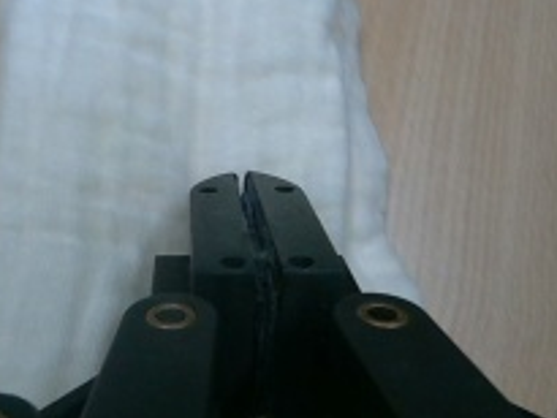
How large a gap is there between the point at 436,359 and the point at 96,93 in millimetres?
86

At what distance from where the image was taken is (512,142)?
14.5 cm

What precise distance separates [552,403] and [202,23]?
103mm

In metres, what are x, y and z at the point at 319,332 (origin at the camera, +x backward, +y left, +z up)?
(-0.079, -0.005, -0.016)

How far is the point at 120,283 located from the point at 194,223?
2.4 centimetres

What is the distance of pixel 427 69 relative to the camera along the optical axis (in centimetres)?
14.7

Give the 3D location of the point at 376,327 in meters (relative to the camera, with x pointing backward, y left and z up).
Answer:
(-0.072, -0.011, -0.014)

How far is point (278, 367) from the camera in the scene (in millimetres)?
79

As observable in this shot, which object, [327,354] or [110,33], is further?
[110,33]

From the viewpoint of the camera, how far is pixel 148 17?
120 mm

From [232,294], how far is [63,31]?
0.258 ft

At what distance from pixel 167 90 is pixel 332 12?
0.142ft

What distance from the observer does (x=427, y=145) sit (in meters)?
0.138

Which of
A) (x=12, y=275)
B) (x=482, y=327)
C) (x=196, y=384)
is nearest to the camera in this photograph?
(x=196, y=384)

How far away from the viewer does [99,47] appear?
0.116 meters

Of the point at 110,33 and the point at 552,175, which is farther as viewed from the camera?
the point at 552,175

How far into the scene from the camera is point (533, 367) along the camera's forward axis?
12.3 centimetres

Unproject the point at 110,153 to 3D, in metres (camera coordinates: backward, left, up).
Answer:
(-0.111, 0.032, 0.011)

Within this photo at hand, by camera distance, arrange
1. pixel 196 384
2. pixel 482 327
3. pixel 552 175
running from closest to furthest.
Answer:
pixel 196 384 < pixel 482 327 < pixel 552 175

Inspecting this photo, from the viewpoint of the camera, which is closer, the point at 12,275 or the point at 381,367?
the point at 381,367

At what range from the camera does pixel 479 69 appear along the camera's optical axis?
0.152 metres

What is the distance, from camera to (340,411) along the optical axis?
0.074 meters
